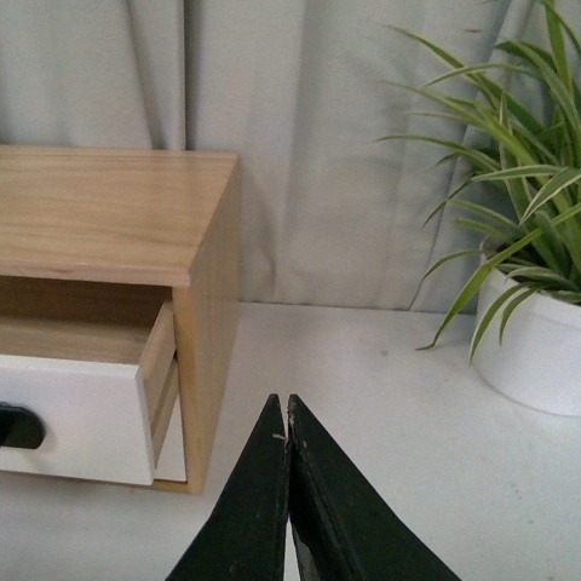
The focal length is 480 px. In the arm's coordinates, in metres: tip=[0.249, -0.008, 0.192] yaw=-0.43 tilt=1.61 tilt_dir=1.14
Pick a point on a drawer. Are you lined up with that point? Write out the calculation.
Drawer: pixel (92, 410)
Spot straight below the gripper: below the picture
Error right in the picture ≈ -0.077 m
Error up in the picture ≈ 0.101 m
Picture right, in the arm's axes = (cos(yaw), sin(yaw)) = (cos(-0.43), sin(-0.43)) = (0.909, -0.417)
Picture up, in the arm's axes = (-sin(yaw), cos(yaw)) = (0.417, 0.909)
Move = error right × picture right + error up × picture up = -0.077 × (0.909, -0.417) + 0.101 × (0.417, 0.909) = (-0.028, 0.124) m
New position = tip + move = (0.249, -0.008) + (-0.028, 0.124) = (0.221, 0.116) m
Length of the move = √((-0.028)² + 0.124²) = 0.127 m
Lined up (within 0.02 m)? 0.127 ≥ 0.02, so no
